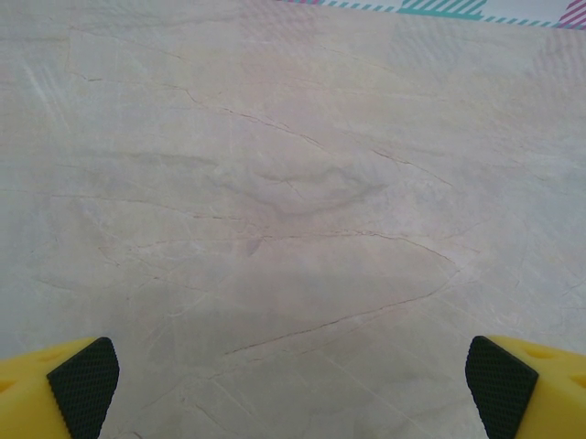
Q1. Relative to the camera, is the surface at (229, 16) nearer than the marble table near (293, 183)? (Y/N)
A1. N

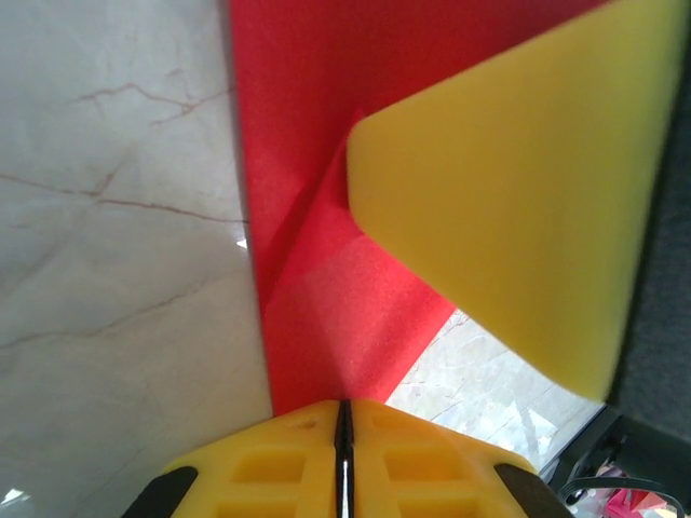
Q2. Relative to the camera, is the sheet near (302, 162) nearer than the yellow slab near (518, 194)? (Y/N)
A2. N

